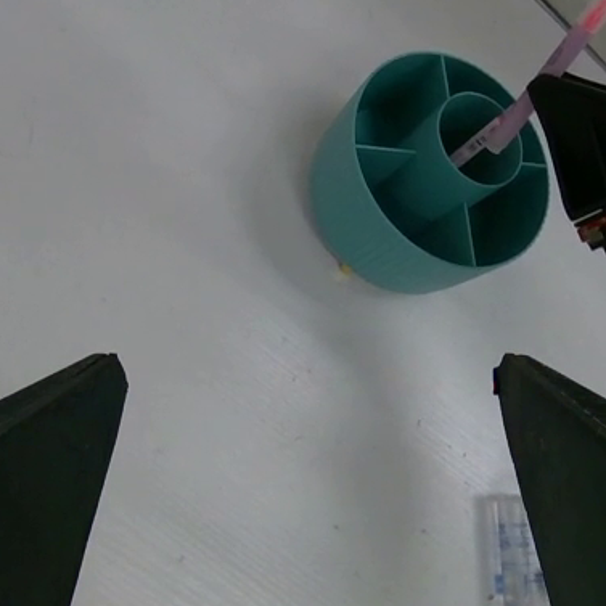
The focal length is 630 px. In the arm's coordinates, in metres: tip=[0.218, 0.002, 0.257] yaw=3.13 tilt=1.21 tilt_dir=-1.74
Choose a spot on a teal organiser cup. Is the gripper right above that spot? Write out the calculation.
Teal organiser cup: pixel (420, 225)
Where the gripper would land: (158, 440)
Error right in the image: about 0.153 m
Error up in the image: about 0.141 m
Image right, in the arm's axes = (cos(yaw), sin(yaw)) = (cos(3.13), sin(3.13)) = (-1.000, 0.012)
Image up, in the arm's axes = (-sin(yaw), cos(yaw)) = (-0.012, -1.000)
Move = error right * image right + error up * image up = 0.153 * (-1.000, 0.012) + 0.141 * (-0.012, -1.000) = (-0.155, -0.139) m
Goal = tip + move = (0.218, 0.002) + (-0.155, -0.139) = (0.063, -0.137) m
Length of the move = sqrt((-0.155)^2 + (-0.139)^2) = 0.208 m
Lined up (within 0.02 m)? 0.208 >= 0.02, so no
